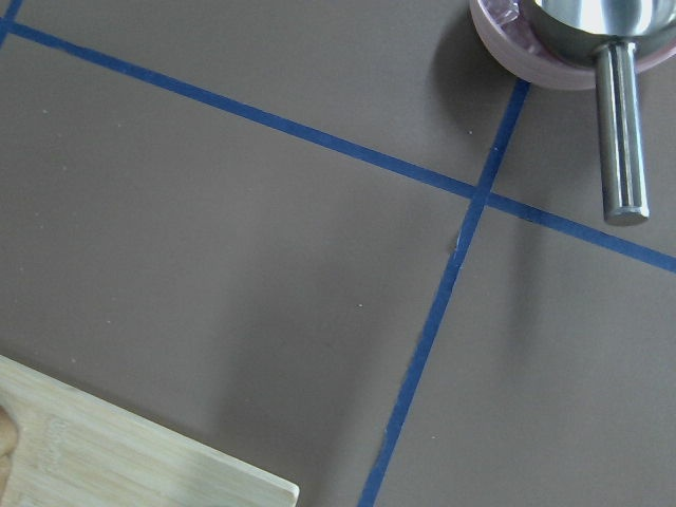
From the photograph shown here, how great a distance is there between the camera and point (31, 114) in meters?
0.359

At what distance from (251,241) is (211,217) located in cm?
3.4

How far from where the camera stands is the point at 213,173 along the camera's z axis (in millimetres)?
346

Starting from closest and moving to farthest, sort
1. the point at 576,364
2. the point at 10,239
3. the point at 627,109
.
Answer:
the point at 627,109 < the point at 576,364 < the point at 10,239

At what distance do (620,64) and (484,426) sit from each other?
226mm

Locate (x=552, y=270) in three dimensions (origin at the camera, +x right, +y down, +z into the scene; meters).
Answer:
(0.143, 0.013, 0.325)

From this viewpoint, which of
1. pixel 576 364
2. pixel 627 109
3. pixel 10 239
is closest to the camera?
pixel 627 109

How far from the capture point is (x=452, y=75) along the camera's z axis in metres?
0.340

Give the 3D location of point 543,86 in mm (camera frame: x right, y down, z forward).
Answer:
(134, -108, 317)

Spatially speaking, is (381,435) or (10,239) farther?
(10,239)

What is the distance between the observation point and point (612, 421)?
1.031ft

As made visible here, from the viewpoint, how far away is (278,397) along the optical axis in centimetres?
32.9

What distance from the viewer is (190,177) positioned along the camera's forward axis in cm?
34.7

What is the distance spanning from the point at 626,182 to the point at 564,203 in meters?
0.103

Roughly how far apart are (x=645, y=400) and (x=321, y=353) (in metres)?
0.213

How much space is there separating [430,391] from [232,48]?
0.279m

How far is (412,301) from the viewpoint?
1.080ft

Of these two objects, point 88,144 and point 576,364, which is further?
point 88,144

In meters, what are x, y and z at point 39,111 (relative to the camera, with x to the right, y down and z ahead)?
(-0.221, -0.104, 0.359)

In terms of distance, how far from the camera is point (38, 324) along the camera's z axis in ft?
1.130

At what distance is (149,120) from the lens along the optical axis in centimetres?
35.3

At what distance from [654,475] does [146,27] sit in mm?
465
